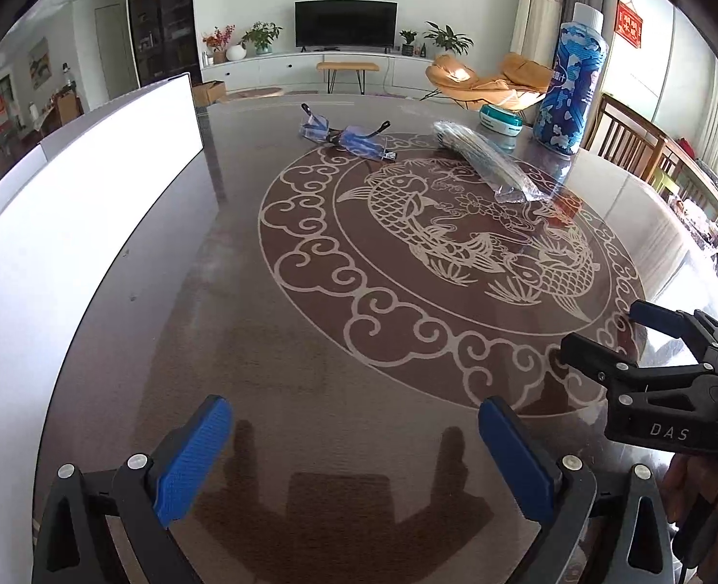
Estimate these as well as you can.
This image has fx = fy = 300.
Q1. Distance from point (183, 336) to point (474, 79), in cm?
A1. 213.2 cm

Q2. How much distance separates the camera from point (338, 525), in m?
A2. 0.091 m

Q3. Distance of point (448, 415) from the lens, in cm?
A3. 12.3 cm

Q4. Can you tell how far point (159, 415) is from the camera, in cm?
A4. 11.2 cm

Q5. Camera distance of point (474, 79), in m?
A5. 1.476 m

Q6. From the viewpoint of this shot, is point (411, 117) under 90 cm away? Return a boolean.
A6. true

